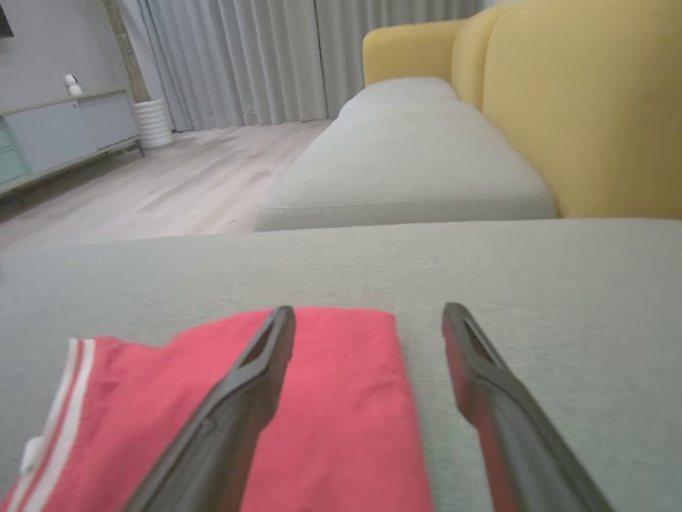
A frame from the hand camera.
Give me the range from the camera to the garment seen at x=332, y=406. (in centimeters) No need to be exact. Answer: approximately 18 centimeters
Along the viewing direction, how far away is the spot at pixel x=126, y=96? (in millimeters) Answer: approximately 2909 millimeters
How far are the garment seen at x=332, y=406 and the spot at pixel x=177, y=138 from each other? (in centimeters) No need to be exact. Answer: approximately 416 centimeters
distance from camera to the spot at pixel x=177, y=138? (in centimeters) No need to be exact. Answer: approximately 381 centimeters
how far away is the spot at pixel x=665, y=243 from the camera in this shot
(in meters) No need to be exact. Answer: approximately 0.35 meters
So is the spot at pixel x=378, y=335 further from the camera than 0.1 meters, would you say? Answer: yes
